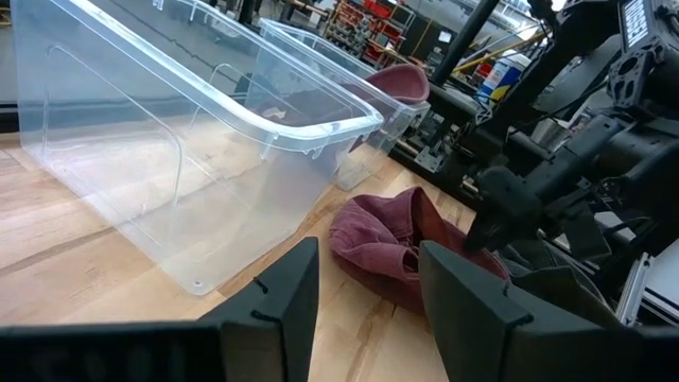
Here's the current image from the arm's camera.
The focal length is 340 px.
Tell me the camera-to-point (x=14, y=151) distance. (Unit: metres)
About 0.285 meters.

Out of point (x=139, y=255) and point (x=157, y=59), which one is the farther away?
Point (x=139, y=255).

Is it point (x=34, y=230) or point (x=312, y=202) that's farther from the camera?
Point (x=312, y=202).

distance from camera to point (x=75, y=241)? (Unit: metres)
About 0.246 meters.

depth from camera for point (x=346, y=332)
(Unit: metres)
About 0.284 meters.

